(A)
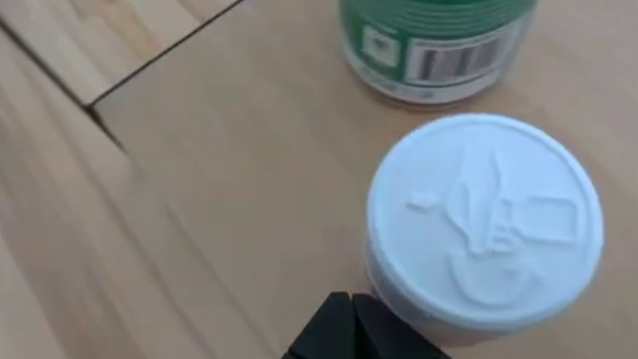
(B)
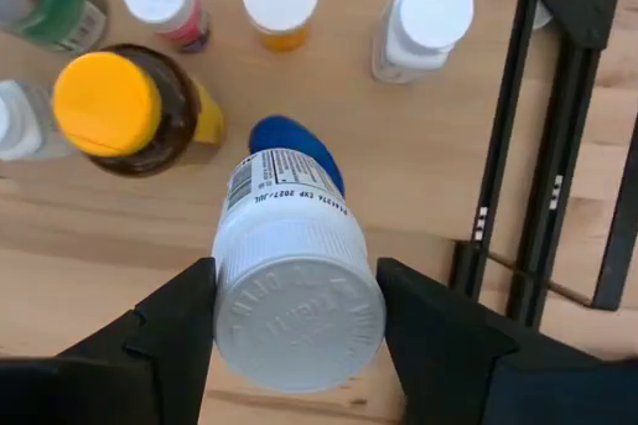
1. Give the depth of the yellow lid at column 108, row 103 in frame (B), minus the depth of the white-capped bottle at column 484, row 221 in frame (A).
0.092 m.
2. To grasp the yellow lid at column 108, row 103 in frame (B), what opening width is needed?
0.049 m.
